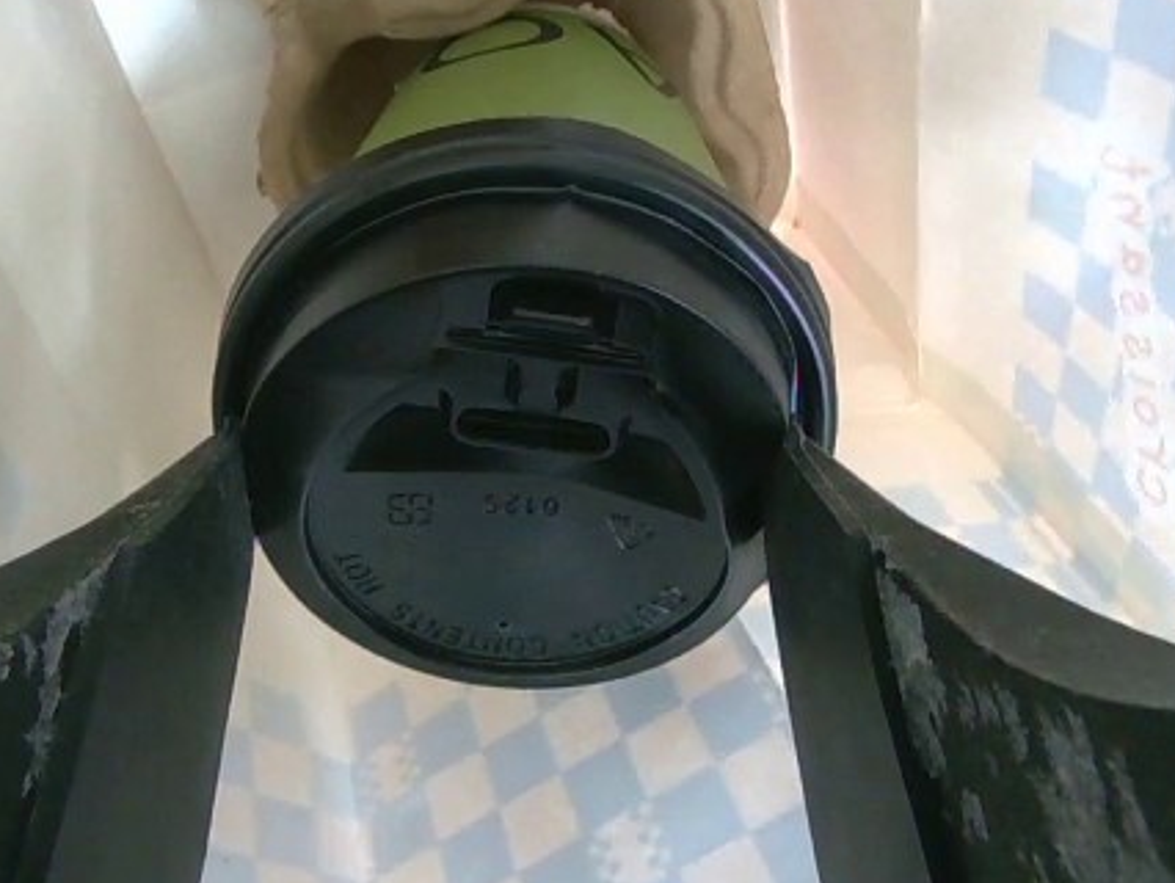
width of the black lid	7cm.
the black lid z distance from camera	13cm.
